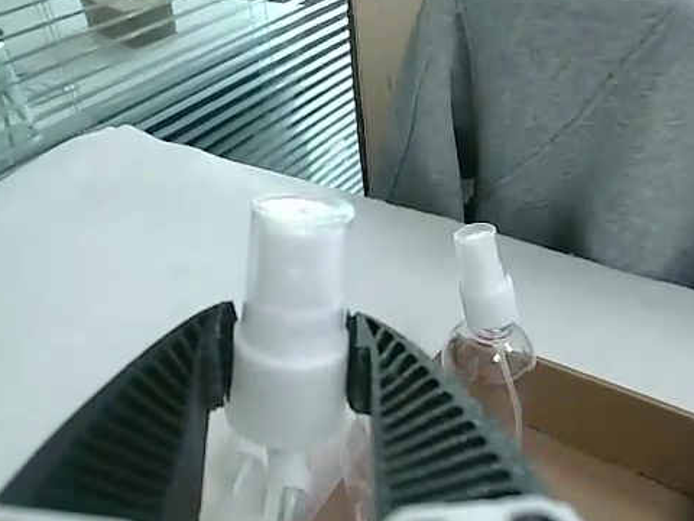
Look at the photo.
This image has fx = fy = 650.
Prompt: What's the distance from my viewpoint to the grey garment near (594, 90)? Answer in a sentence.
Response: The estimated depth of the grey garment near (594, 90) from the camera is 478 millimeters.

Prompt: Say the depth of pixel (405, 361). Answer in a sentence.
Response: The camera is separated from pixel (405, 361) by 117 millimeters.

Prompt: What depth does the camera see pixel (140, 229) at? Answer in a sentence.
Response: The range from the camera to pixel (140, 229) is 618 millimeters.

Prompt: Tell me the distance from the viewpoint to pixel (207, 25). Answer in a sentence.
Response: Pixel (207, 25) lies at roughly 980 millimeters from the camera.

